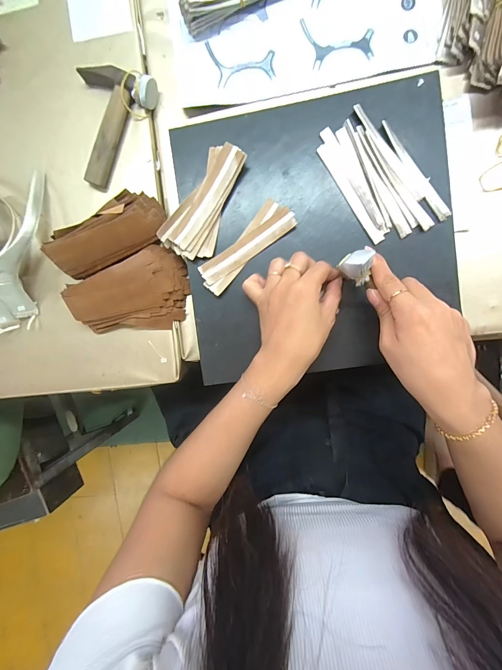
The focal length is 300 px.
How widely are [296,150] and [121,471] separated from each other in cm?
128.9

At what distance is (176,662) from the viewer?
0.544 ft

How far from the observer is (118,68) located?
0.342 metres

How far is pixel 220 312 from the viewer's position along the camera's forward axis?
1.163 feet

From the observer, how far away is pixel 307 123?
1.083 feet

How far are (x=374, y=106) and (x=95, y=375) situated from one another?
1.485ft

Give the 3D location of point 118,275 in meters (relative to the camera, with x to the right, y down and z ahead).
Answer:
(-0.148, -0.066, 0.332)

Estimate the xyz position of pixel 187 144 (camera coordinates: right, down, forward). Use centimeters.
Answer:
(-7.4, -22.0, 34.5)

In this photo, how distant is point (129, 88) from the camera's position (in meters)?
0.345

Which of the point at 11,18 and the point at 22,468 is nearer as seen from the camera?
the point at 11,18

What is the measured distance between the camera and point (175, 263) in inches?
14.08

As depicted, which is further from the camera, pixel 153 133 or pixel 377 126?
pixel 153 133

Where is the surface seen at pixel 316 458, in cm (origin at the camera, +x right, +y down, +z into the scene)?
(8.7, 16.2, 39.2)

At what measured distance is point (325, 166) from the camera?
332 mm

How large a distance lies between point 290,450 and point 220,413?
144mm

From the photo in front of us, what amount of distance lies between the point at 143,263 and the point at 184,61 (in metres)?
0.253

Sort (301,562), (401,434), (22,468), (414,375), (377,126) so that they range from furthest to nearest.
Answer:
1. (22,468)
2. (401,434)
3. (377,126)
4. (414,375)
5. (301,562)

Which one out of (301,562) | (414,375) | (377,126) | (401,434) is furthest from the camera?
(401,434)

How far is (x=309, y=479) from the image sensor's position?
0.372 m

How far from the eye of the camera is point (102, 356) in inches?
15.28

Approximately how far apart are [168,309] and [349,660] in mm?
327

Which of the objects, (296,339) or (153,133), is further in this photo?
(153,133)

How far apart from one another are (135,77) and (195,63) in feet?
0.246
